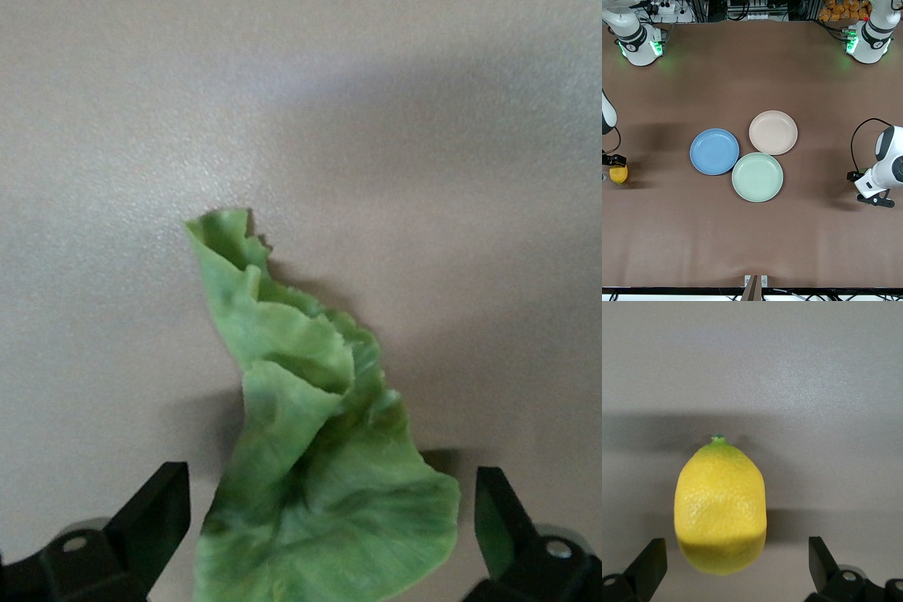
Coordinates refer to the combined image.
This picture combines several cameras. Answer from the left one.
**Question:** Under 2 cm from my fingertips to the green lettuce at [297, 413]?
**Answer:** no

